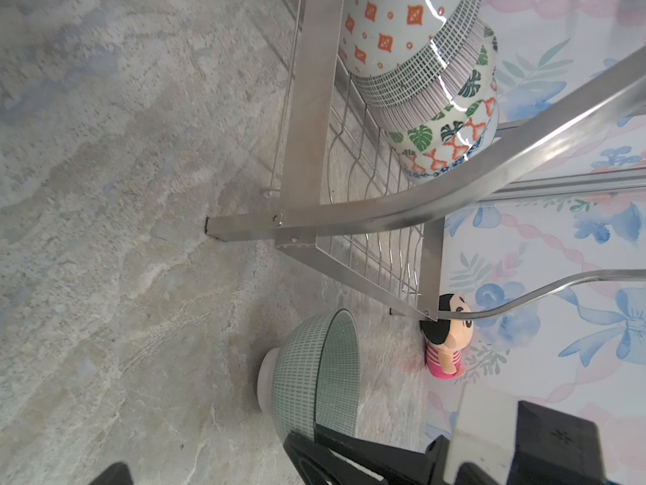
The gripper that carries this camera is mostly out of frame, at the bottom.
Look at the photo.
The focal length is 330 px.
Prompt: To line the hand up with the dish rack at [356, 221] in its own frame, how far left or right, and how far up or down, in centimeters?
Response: In the gripper's own frame, pointing the fingers straight at the dish rack at [356, 221] calls for a shift of 2.9 cm right and 4.4 cm up.

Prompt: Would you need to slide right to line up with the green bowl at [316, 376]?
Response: yes

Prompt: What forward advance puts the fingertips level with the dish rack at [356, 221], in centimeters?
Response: Approx. 9.0 cm.

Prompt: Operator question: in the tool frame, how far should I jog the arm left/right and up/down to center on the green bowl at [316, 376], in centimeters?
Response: The gripper should go 1.3 cm right and 4.6 cm down.

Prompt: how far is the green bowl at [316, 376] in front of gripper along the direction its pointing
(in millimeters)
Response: Estimated 95 mm.

